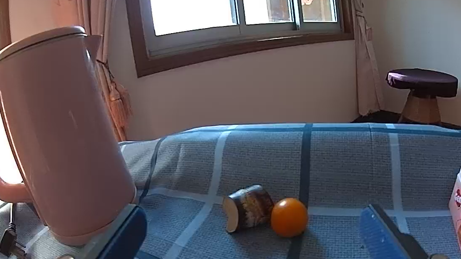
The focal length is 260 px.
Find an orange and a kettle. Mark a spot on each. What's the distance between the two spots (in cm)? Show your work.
Orange: pixel (288, 214), depth ≈ 22.1 cm
Kettle: pixel (78, 182), depth ≈ 22.1 cm
Gap in the image plane ≈ 21.5 cm
Depth gap = 22.1 - 22.1 = 0.0 cm
Straight-line distance = sqrt(gap in the image plane^2 + depth gap^2) = sqrt(21.5^2 + 0.0^2) = 21.5 cm
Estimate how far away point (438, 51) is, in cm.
177.1
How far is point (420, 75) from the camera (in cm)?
164.8
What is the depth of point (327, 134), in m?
0.295
